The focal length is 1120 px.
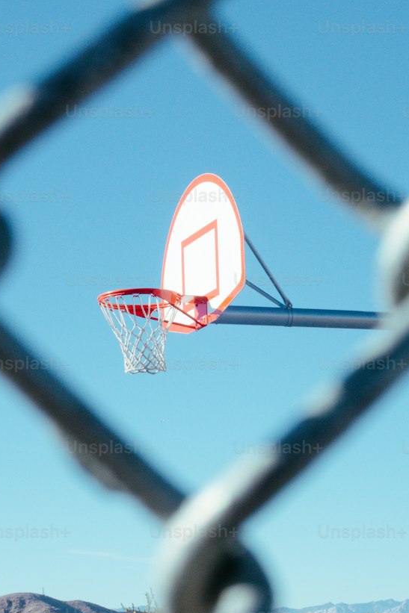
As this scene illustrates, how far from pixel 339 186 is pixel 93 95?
23 cm

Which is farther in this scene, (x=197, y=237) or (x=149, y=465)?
(x=197, y=237)

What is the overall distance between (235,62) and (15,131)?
0.66 ft

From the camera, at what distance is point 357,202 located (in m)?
0.85

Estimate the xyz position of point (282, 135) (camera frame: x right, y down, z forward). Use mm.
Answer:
(58, -128, 838)

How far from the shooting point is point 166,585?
26.4 inches

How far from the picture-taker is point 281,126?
836 mm

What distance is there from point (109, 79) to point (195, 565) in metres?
0.31

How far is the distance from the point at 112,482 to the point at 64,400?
7 cm

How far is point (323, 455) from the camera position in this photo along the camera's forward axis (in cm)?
72

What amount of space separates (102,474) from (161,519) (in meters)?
0.05

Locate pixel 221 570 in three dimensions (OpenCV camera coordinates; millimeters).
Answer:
(10, 160, 683)

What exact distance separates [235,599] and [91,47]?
355 mm

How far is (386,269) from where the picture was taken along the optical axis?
0.83 metres

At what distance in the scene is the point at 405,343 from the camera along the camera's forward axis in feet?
2.58

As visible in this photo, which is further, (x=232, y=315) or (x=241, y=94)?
(x=232, y=315)

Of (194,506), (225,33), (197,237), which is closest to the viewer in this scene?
(194,506)

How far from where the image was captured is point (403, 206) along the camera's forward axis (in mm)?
850

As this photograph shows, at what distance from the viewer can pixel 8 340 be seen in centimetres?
72

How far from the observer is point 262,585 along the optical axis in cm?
68

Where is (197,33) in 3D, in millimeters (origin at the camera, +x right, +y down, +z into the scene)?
(-5, -194, 801)

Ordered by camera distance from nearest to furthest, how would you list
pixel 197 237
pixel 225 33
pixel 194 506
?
pixel 194 506 → pixel 225 33 → pixel 197 237

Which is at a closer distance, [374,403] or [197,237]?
[374,403]
